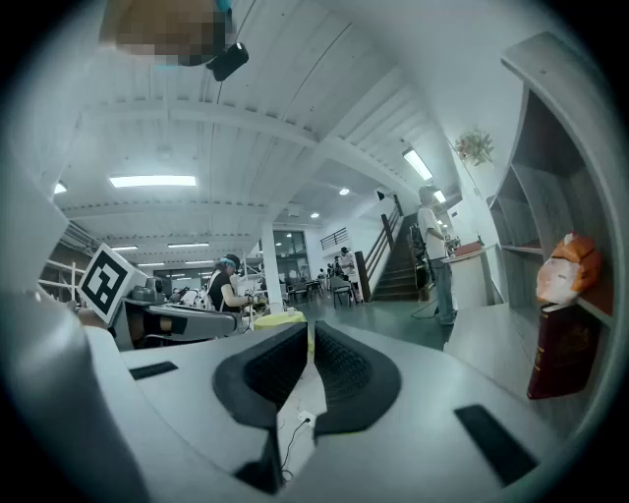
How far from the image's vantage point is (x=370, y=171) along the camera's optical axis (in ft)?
7.585

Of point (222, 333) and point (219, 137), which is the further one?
point (219, 137)

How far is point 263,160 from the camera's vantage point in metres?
2.006

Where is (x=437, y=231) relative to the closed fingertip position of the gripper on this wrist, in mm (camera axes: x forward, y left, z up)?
(1250, -1407, 264)

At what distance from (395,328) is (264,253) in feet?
10.092

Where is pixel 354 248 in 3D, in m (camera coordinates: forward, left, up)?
(3.808, -1.098, 0.056)

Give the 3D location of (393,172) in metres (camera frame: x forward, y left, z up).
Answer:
(2.675, -1.705, 1.642)

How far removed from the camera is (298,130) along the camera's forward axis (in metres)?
1.510

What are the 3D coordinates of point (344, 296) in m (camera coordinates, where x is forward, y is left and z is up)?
(4.140, -0.926, -1.342)

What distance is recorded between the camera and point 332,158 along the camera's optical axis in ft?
6.262

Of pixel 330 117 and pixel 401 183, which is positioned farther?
pixel 401 183

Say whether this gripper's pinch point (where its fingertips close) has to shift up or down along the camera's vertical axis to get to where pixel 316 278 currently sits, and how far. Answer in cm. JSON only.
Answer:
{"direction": "down", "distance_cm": 81.9}

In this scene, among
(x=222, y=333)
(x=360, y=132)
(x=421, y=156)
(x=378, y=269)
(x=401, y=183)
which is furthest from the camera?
(x=378, y=269)

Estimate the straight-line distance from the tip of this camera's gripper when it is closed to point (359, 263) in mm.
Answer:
3774

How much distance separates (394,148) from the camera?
2.036m

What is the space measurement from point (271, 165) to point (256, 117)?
0.929m

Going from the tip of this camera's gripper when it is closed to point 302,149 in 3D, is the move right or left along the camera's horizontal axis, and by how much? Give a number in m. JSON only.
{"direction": "left", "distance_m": 0.147}

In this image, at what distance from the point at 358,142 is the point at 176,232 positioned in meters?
4.865

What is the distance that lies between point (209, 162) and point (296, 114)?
1.407m

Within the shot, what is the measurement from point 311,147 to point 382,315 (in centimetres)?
291.3

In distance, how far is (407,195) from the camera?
336.3 centimetres

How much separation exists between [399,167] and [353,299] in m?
3.353

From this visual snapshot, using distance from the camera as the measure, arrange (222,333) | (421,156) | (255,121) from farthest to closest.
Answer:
(421,156)
(255,121)
(222,333)

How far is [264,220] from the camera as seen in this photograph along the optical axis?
3.594m

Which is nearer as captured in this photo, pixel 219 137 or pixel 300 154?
pixel 219 137

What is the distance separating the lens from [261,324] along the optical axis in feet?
5.020

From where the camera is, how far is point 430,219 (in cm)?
140.6
